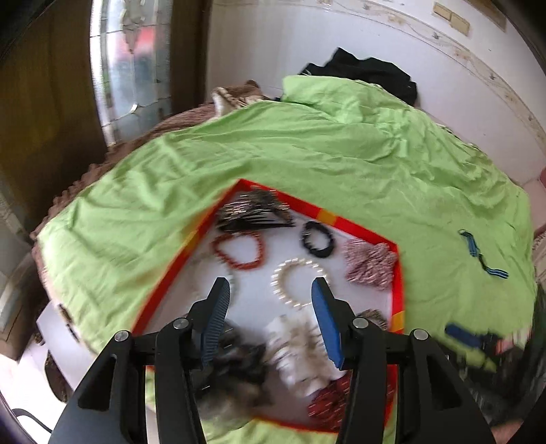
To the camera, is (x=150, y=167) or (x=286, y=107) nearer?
(x=150, y=167)

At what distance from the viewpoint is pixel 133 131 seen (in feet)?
2.239

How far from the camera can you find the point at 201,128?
431mm

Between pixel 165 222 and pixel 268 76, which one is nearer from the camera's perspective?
pixel 165 222

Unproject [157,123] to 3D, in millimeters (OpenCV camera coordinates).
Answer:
(-526, -487, 781)

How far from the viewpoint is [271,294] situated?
22.4cm

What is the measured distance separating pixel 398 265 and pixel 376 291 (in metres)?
0.051

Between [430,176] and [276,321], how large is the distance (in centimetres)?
61.2

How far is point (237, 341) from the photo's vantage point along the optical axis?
6.00 inches

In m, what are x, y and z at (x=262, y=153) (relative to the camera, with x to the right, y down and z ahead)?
(-0.018, -0.156, 0.415)

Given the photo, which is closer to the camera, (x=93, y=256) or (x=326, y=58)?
(x=93, y=256)

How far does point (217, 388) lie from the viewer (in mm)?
115

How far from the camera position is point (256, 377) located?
136 mm

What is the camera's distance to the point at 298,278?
0.243 m

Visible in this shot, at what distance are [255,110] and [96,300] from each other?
1.762 feet

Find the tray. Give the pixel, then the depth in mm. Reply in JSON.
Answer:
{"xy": [398, 273], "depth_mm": 251}

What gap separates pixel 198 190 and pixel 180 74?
850 millimetres

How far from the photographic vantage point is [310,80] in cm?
53.9
